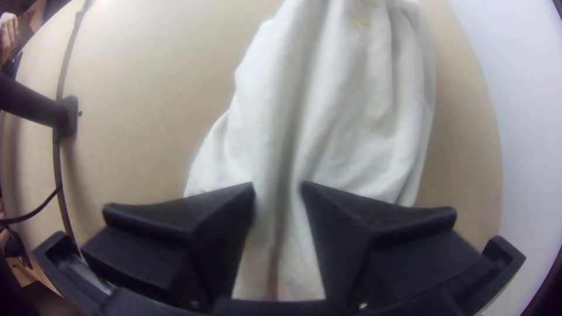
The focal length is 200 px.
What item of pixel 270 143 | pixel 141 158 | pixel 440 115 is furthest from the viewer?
pixel 440 115

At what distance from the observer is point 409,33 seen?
0.14 metres

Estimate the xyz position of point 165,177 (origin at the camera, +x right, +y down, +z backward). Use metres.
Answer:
(-0.093, 0.035, -0.140)

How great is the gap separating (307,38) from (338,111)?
5.0 cm

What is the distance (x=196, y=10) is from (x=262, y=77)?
5.35 inches

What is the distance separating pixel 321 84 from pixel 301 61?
1.9 cm

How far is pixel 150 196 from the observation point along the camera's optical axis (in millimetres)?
135

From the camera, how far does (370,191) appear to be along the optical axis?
114 millimetres

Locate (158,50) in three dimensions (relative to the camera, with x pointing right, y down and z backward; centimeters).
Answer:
(-11.8, -8.1, -15.4)

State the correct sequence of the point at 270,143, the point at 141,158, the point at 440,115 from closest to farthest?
the point at 270,143, the point at 141,158, the point at 440,115

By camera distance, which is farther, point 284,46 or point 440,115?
point 440,115

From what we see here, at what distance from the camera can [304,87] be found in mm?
116

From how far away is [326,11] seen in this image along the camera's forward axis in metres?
0.12

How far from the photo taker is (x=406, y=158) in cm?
11.7

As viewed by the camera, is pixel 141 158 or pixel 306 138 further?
pixel 141 158

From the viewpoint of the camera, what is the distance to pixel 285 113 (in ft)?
0.36

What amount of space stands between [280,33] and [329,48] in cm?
3.3

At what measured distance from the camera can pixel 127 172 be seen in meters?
0.13

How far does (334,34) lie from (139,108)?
0.17 meters

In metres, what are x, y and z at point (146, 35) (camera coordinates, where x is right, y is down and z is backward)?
(-0.138, -0.101, -0.154)

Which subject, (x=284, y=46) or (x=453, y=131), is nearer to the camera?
(x=284, y=46)

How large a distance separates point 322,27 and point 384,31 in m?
0.05

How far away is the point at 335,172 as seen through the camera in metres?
0.12
